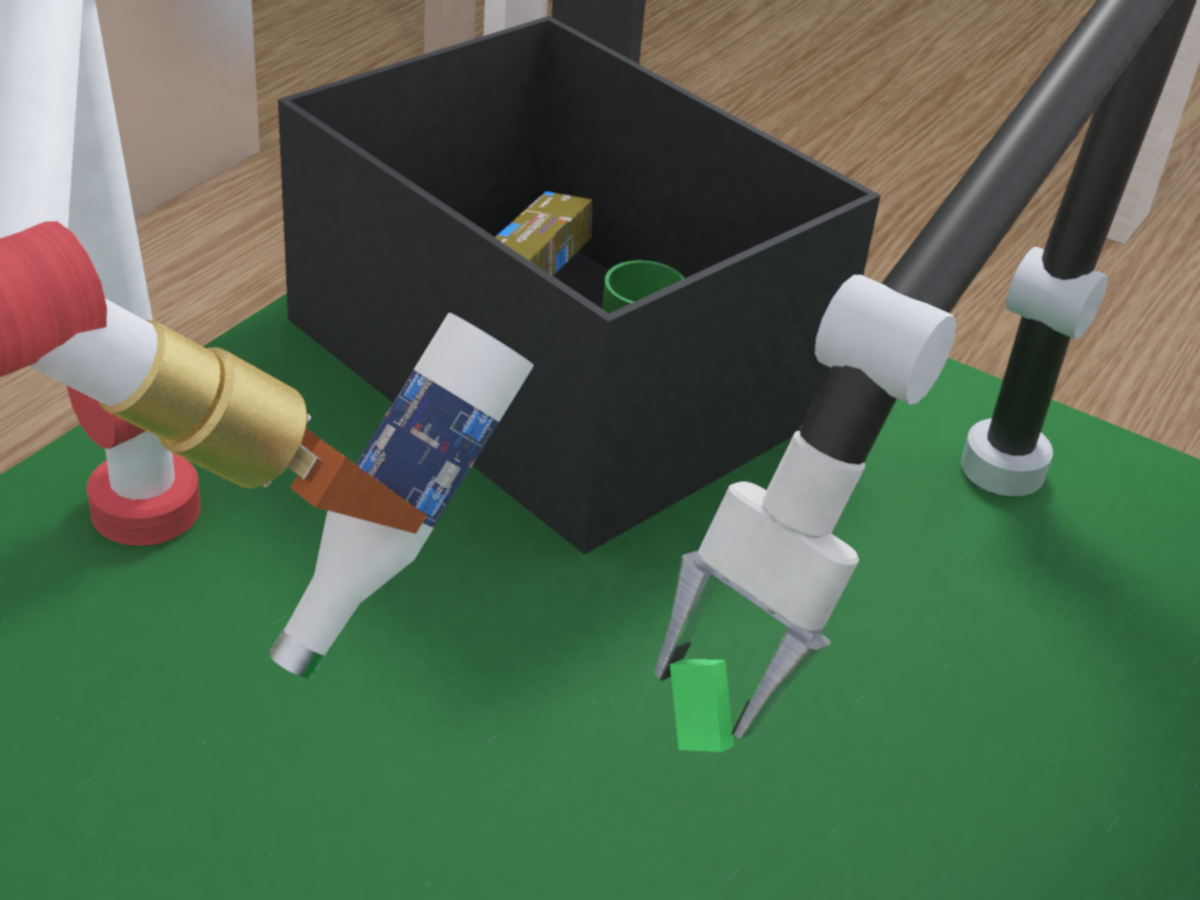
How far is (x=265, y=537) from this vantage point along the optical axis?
1.258m

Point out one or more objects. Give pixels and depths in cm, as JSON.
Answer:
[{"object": "block", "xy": [702, 705], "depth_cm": 99.8}]

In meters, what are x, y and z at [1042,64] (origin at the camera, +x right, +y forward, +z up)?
(0.989, 3.650, 0.861)

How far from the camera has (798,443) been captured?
3.059 feet

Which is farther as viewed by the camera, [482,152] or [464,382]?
[482,152]

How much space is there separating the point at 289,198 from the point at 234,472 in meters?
0.564

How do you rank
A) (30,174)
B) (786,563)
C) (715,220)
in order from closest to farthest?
(30,174), (786,563), (715,220)

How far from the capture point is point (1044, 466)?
1.357 m

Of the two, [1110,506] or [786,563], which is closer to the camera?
[786,563]

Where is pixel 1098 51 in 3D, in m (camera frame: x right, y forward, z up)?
(0.315, 1.031, 0.252)

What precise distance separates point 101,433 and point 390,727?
0.301m

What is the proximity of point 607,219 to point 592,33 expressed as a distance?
149.4cm

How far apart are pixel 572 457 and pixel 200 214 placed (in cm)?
182.7

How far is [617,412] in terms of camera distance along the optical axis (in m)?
1.201

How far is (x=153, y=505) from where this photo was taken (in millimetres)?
1224

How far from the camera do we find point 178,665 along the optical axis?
1.148 meters

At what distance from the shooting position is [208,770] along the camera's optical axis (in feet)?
3.538

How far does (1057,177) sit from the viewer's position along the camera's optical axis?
10.631 feet
